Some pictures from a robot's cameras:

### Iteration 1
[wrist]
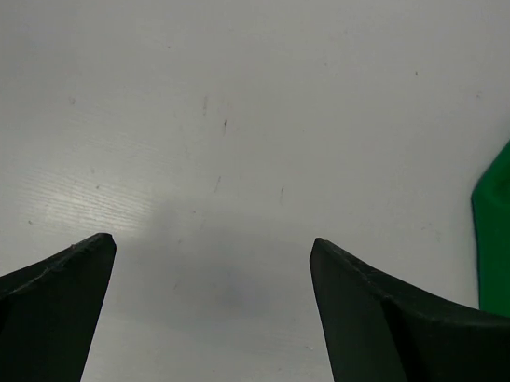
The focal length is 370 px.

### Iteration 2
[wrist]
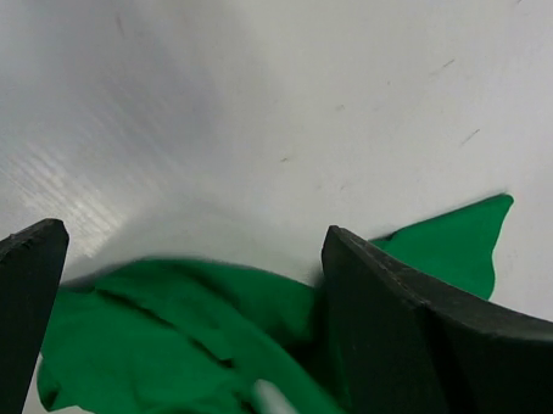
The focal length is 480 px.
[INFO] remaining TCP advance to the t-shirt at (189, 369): 1.8 centimeters.
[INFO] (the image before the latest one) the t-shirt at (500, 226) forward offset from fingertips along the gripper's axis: 13.9 centimeters.
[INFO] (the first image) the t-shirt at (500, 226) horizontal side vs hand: Right.
